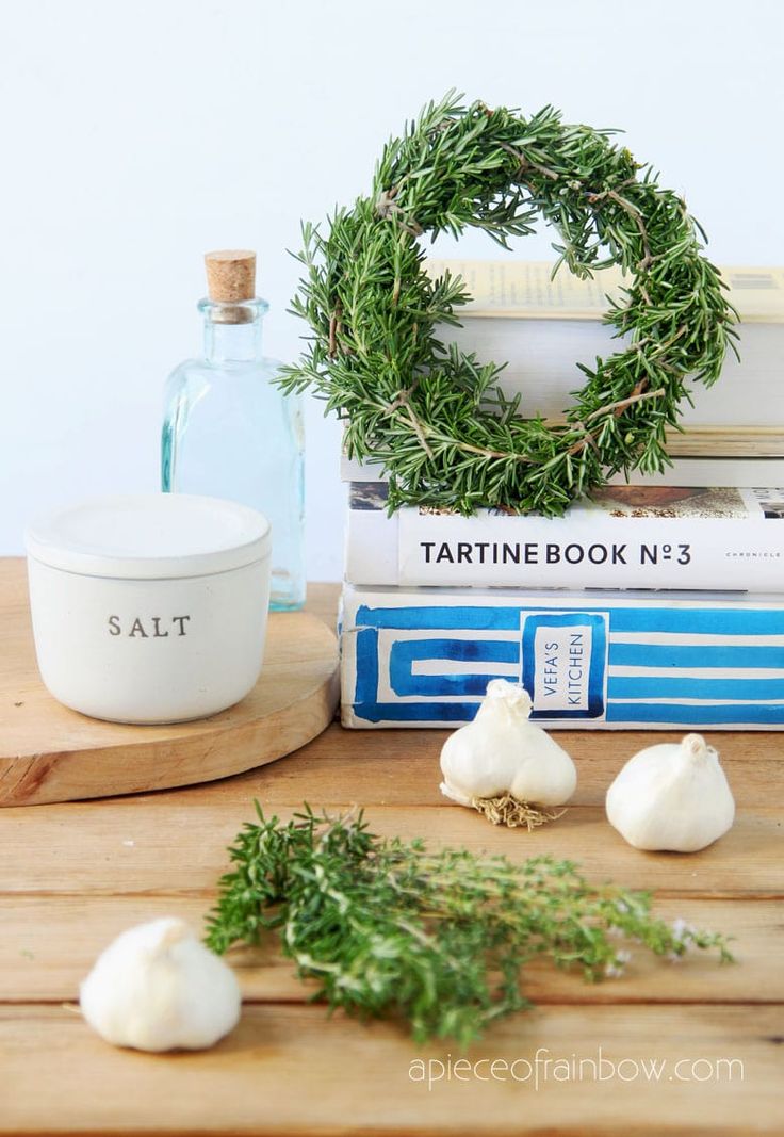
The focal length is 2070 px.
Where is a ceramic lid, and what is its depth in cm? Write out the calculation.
Position in the image: (150, 537)
Edges: (28, 539), (268, 535)
Size in pixels = sqrt((268 - 28)**2 + (539 - 535)**2) = 240 px
Physical size ~ 9.8 cm
Distance from the camera = focal length * physical size / size in pixels = 2070 * 9.8 / 240 = 84.5 cm
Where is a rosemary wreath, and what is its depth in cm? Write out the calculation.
Position in the image: (457, 389)
Edges: (283, 372), (709, 263)
Size in pixels = sqrt((709 - 283)**2 + (372 - 263)**2) = 440 px
Physical size ~ 18.8 cm
Distance from the camera = focal length * physical size / size in pixels = 2070 * 18.8 / 440 = 88.4 cm
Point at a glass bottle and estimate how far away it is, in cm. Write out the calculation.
Position in the image: (240, 422)
Edges: (209, 255), (277, 610)
Size in pixels = sqrt((277 - 209)**2 + (610 - 255)**2) = 361 px
Physical size ~ 16.7 cm
Distance from the camera = focal length * physical size / size in pixels = 2070 * 16.7 / 361 = 95.8 cm
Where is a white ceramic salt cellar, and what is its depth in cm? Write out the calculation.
Position in the image: (149, 605)
Edges: (33, 621), (267, 589)
Size in pixels = sqrt((267 - 33)**2 + (621 - 589)**2) = 236 px
Physical size ~ 9.5 cm
Distance from the camera = focal length * physical size / size in pixels = 2070 * 9.5 / 236 = 83.3 cm
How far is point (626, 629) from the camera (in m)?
0.89
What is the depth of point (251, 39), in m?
1.15
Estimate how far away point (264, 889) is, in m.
0.75
